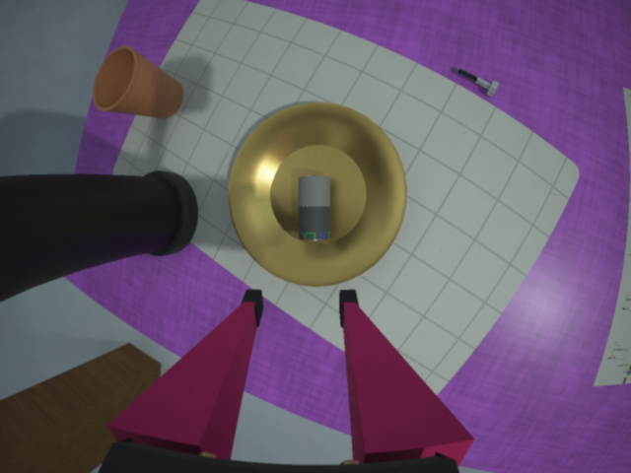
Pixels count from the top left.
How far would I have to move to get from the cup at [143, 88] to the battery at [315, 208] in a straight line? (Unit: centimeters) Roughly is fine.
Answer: 19 centimeters.
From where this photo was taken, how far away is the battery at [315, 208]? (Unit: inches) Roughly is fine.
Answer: 10 inches.
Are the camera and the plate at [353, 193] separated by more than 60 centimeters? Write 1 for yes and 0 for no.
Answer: 0
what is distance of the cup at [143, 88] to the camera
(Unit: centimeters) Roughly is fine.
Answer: 25 centimeters.
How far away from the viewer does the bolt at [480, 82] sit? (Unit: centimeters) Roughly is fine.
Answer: 22 centimeters.
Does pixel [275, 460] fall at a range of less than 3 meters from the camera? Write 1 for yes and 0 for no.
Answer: 1
